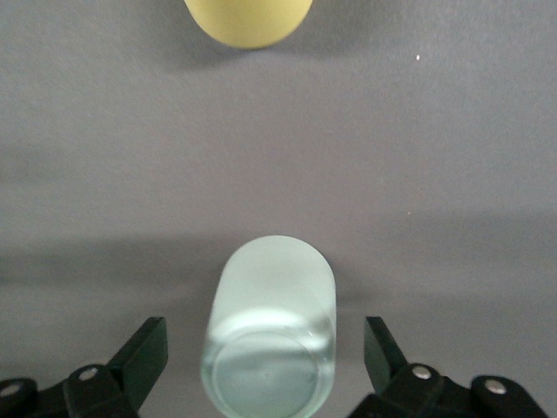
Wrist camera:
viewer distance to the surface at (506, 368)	228 mm
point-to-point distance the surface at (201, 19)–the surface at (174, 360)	213 mm
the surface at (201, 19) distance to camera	177 mm
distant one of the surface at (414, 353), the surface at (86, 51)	The surface at (414, 353)
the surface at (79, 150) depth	206 mm
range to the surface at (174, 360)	231 mm
